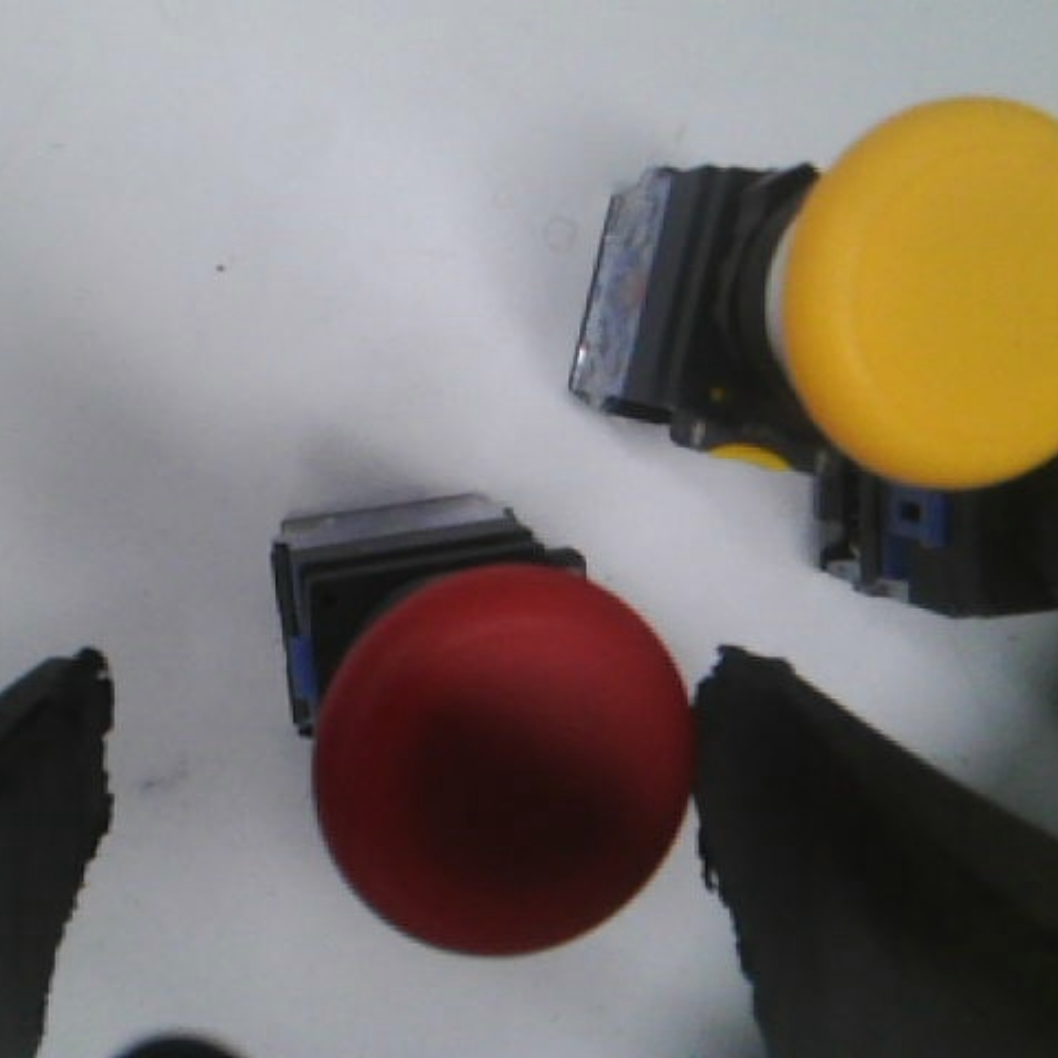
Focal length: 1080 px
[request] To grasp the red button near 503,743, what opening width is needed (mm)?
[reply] about 38 millimetres
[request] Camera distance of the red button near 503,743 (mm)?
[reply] about 106 millimetres
